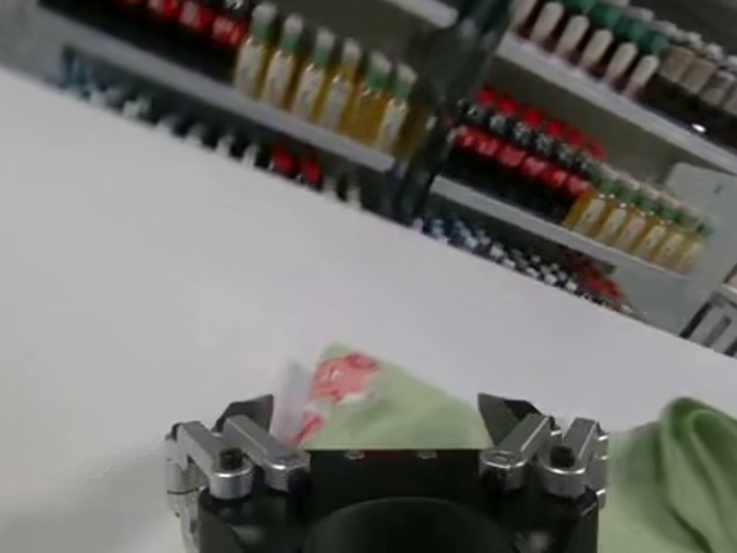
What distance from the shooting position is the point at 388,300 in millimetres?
415

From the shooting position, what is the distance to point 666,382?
527 millimetres

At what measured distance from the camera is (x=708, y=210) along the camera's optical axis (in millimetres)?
1539

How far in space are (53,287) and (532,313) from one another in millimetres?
430

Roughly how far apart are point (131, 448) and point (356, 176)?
1.310 meters

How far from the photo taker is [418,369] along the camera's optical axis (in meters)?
0.349

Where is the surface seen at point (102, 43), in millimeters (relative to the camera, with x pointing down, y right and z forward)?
(-502, -573, 1057)

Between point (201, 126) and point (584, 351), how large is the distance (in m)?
1.146

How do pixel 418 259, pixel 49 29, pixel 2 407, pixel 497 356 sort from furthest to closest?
pixel 49 29, pixel 418 259, pixel 497 356, pixel 2 407

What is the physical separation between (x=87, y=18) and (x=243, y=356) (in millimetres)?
1124

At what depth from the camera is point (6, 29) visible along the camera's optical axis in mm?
1035

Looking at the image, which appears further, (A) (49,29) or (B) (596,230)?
(B) (596,230)

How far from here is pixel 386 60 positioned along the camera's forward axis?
121.6 cm

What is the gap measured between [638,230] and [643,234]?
2.3 centimetres

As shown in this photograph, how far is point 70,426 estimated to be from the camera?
0.207 meters

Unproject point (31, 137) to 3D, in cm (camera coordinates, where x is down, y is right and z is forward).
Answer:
(-11.2, -27.2, 39.2)

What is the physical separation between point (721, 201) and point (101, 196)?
1701mm

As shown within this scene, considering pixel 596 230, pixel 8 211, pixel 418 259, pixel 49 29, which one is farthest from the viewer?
pixel 596 230

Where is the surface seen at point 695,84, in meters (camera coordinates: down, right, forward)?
(-0.492, 0.837, 1.314)

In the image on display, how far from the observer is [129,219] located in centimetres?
35.6

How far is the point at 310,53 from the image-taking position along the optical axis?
1165 millimetres

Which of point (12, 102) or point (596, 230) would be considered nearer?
point (12, 102)

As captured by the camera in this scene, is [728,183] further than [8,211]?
Yes
